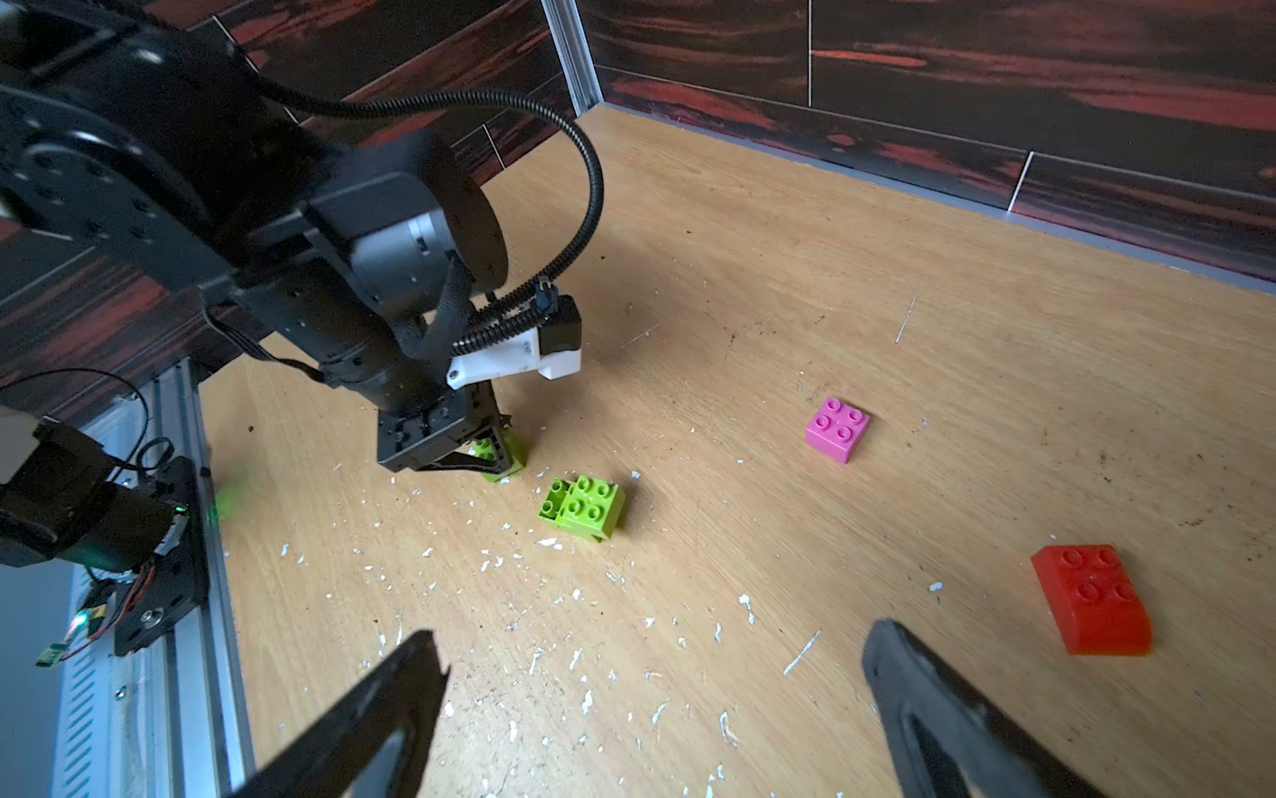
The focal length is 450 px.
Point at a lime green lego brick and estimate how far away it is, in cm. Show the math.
Location: (595, 500)
Opposite edges: (580, 536), (602, 480)
Apparent size = sqrt((602 - 580)^2 + (536 - 480)^2) = 60 px
Actual size: about 4.1 cm
Depth = focal length * actual size / apparent size = 450 * 4.1 / 60 = 30.7 cm
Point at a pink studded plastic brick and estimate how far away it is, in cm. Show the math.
Location: (835, 430)
Opposite edges: (822, 452), (849, 405)
Apparent size = sqrt((849 - 822)^2 + (452 - 405)^2) = 54 px
Actual size: about 3.6 cm
Depth = focal length * actual size / apparent size = 450 * 3.6 / 54 = 30.0 cm
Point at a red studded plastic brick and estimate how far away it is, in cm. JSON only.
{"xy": [1100, 616], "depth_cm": 22.3}
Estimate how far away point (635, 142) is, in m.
0.662
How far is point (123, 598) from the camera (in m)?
0.390
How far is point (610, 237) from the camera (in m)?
0.540
